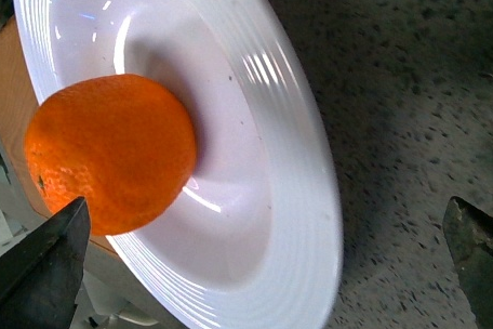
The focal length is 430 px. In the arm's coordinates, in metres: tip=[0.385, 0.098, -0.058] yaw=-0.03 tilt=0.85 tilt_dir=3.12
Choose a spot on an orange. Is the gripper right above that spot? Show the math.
Orange: pixel (109, 141)
Going straight down, the gripper lands at: (314, 170)
Gap right in the image ≈ -0.081 m
Gap up in the image ≈ -0.026 m, after correcting for the viewing angle (in raw pixels, the point is above the landing spot)
Image right, in the arm's axes = (cos(yaw), sin(yaw)) = (cos(-0.03), sin(-0.03)) = (1.000, -0.030)
Image up, in the arm's axes = (-sin(yaw), cos(yaw)) = (0.030, 1.000)
Move = gap right * image right + gap up * image up = -0.081 * (1.000, -0.030) + (-0.026) * (0.030, 1.000) = (-0.082, -0.024) m
Goal = tip + move = (0.385, 0.098) + (-0.082, -0.024) = (0.303, 0.074) m
Length of the move = sqrt((-0.082)^2 + (-0.024)^2) = 0.085 m
Lined up (within 0.02 m)? 0.085 >= 0.02, so no
